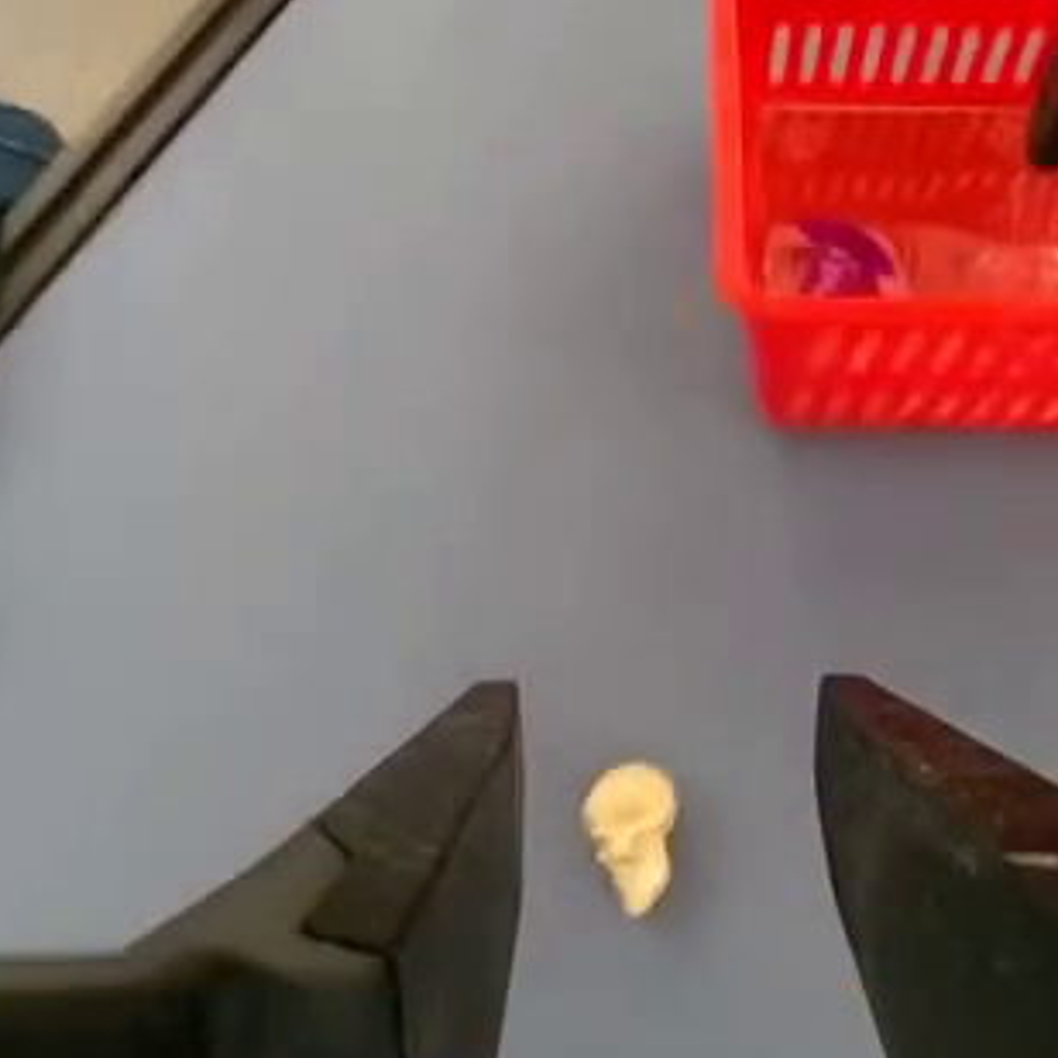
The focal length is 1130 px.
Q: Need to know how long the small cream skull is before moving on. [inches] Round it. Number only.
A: 1
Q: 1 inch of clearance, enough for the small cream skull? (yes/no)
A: Yes.
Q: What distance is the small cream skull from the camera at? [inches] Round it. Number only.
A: 8
